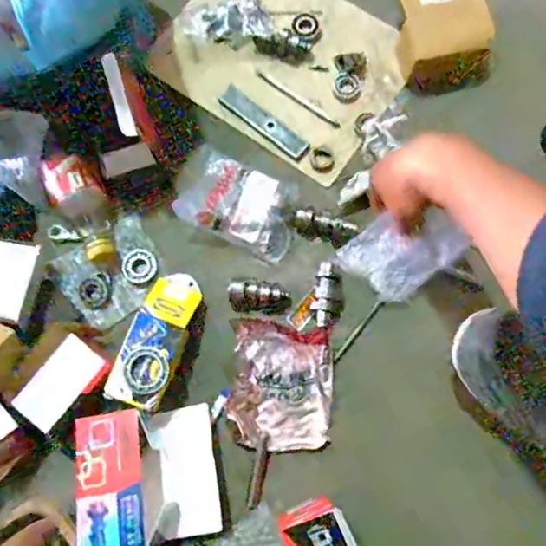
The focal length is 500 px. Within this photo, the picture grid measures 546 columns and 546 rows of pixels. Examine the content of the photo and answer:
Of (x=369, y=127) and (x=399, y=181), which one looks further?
(x=369, y=127)

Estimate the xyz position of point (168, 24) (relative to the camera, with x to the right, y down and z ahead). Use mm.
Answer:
(-131, -310, 624)

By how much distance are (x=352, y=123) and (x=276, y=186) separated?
0.442 feet

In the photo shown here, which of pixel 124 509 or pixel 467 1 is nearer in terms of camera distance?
pixel 124 509

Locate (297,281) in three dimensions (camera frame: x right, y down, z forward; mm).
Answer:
(29, 10, 590)

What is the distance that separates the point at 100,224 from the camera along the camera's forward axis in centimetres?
58.0

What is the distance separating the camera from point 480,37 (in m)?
0.578

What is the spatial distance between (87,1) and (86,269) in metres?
0.292

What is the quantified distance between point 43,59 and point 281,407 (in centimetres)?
44.2

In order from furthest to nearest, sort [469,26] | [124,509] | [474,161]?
[469,26], [124,509], [474,161]

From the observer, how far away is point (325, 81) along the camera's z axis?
627mm

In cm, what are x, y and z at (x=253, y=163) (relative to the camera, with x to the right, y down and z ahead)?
(-2.4, -13.4, 60.8)

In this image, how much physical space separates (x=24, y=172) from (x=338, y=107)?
0.380 metres

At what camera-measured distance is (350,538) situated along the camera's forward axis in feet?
1.501

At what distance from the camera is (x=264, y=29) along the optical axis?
2.023ft

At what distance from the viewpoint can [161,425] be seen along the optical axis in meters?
0.572

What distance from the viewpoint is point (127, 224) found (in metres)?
0.584

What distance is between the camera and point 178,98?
0.590 m

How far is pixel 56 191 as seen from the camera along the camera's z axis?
0.553 meters

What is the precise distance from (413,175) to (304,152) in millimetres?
206

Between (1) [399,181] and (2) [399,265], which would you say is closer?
(1) [399,181]

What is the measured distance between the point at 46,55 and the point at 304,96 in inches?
11.63

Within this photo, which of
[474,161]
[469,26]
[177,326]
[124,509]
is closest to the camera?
[474,161]
